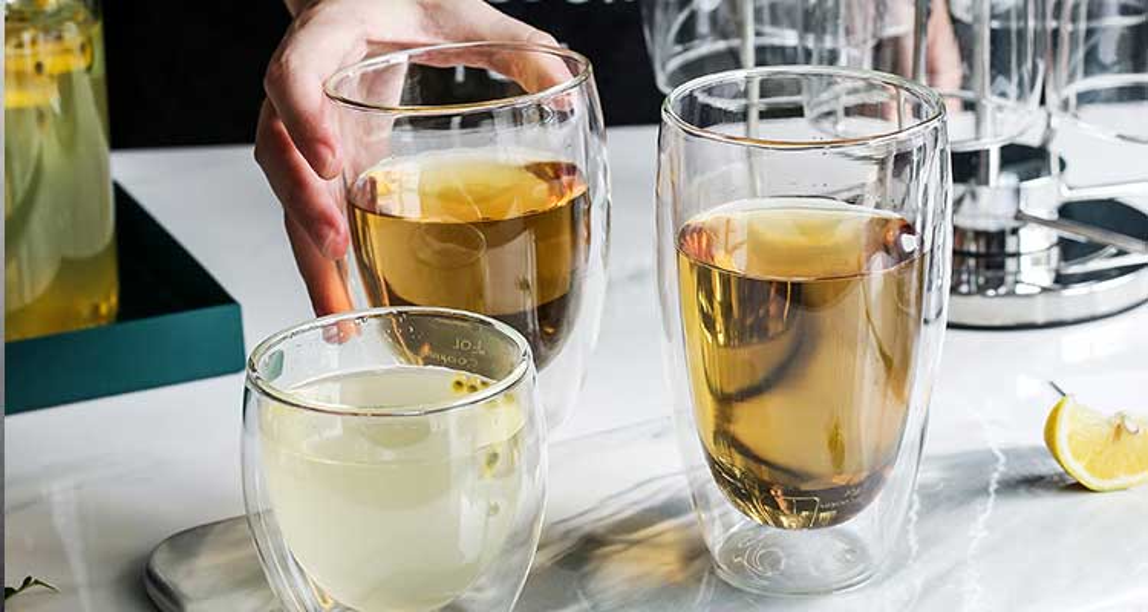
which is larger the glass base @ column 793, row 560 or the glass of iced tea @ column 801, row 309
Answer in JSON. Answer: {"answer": "glass of iced tea"}
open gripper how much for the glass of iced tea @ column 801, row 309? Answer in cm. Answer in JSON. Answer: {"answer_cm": 8.2}
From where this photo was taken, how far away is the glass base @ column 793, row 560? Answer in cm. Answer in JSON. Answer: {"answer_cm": 80.2}
